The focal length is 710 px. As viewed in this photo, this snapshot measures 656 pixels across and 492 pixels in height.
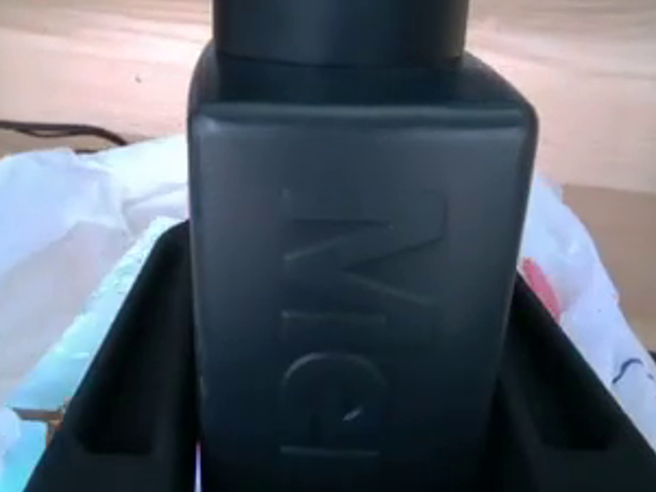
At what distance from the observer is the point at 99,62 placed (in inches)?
19.40

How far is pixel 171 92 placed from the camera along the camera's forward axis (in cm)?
48.5

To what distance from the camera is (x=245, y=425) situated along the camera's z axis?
0.264ft

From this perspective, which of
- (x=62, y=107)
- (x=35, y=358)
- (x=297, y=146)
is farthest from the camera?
(x=62, y=107)

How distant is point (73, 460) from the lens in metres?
0.073

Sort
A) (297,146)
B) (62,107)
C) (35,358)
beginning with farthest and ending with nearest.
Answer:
(62,107) → (35,358) → (297,146)

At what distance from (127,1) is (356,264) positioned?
1.451 ft

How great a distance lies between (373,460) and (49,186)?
0.178 metres

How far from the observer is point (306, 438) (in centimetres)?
8.2

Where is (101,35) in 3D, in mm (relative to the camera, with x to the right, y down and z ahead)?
(-156, -144, 481)

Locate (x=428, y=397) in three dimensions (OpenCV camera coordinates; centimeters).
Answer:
(1.1, 1.7, 8.0)

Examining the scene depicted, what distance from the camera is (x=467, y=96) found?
0.232ft

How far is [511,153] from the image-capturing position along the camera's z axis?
0.227ft

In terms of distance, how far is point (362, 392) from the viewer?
0.079 metres

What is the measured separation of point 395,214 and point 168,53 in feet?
1.427

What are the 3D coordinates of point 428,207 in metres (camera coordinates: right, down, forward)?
(0.010, -0.004, 0.070)

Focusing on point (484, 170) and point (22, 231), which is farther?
point (22, 231)

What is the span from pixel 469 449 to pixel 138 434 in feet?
0.127

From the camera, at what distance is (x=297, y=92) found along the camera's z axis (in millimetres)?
70

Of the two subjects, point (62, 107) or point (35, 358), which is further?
point (62, 107)

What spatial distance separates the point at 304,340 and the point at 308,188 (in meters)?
0.017

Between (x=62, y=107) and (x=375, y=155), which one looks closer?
(x=375, y=155)
